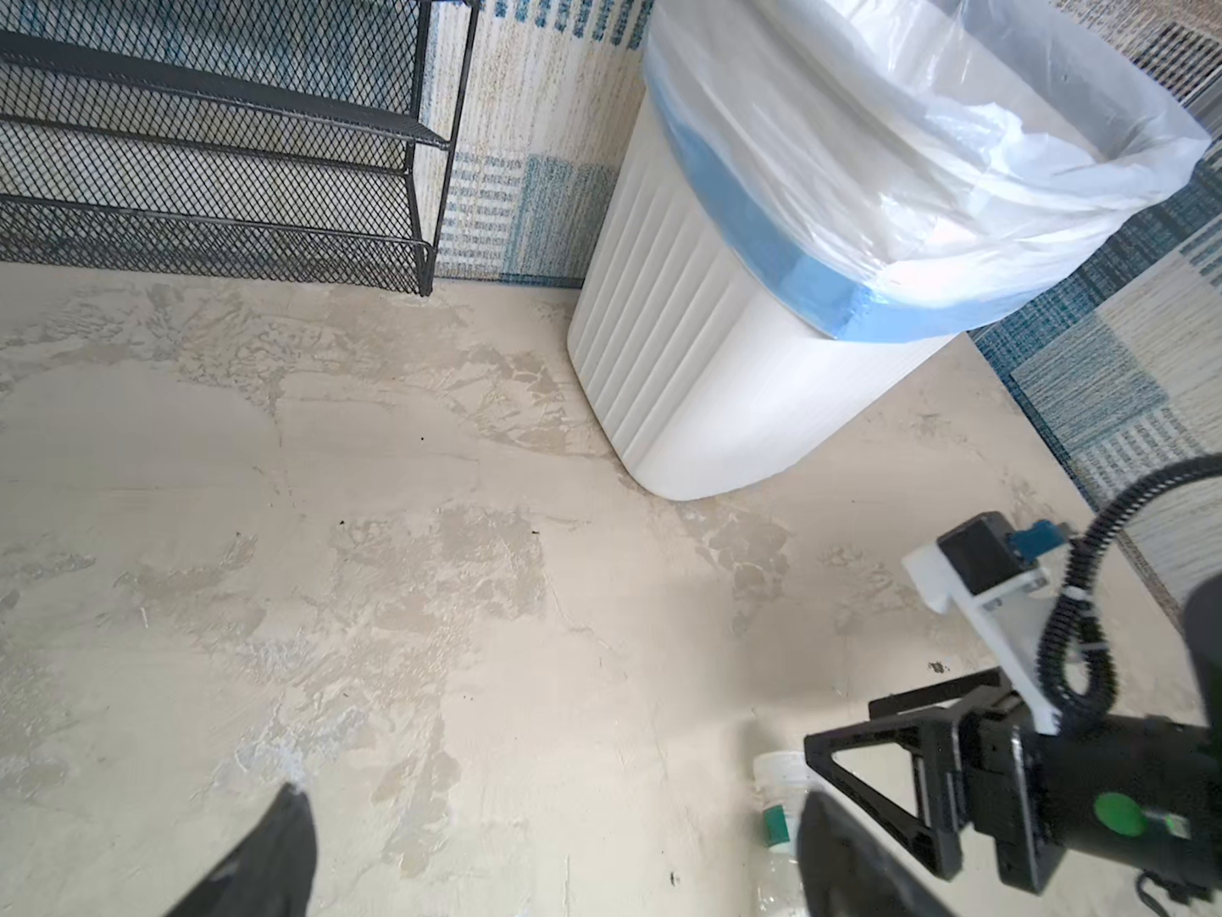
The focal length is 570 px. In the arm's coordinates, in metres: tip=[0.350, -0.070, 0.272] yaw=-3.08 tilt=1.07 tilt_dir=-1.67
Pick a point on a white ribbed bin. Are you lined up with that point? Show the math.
White ribbed bin: at (691, 352)
Spot straight below the gripper: (413, 873)
Offset right in the picture ~ 0.128 m
Offset up in the picture ~ 0.257 m
Picture right, in the arm's axes = (cos(yaw), sin(yaw)) = (cos(-3.08), sin(-3.08)) = (-0.998, -0.062)
Picture up, in the arm's axes = (-sin(yaw), cos(yaw)) = (0.062, -0.998)
Move = offset right * picture right + offset up * picture up = 0.128 * (-0.998, -0.062) + 0.257 * (0.062, -0.998) = (-0.112, -0.264) m
New position = tip + move = (0.350, -0.070) + (-0.112, -0.264) = (0.238, -0.334) m
Distance to move = sqrt((-0.112)**2 + (-0.264)**2) = 0.287 m
Lined up (within 0.02 m)? 0.287 >= 0.02, so no
